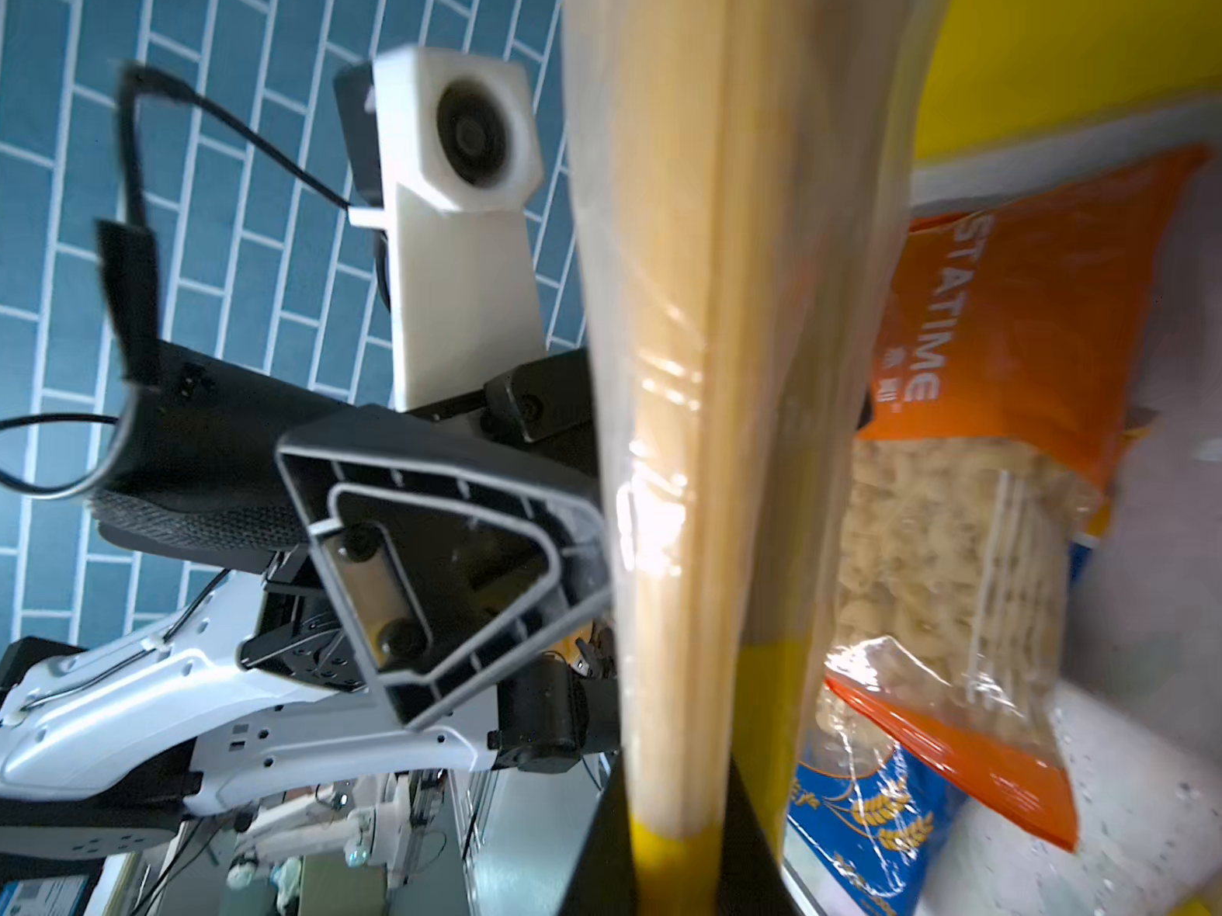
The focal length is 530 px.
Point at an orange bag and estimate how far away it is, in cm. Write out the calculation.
Position in the image: (987, 445)
Endpoints: (940, 773), (1050, 191)
Size in the image = √((1050 - 940)² + (773 - 191)²) = 592 px
Real size ≈ 24.5 cm
Depth = focal length × real size / size in the image = 530 × 24.5 / 592 = 21.9 cm
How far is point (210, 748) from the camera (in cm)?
32.4
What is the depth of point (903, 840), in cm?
25.7
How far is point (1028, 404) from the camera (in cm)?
20.8
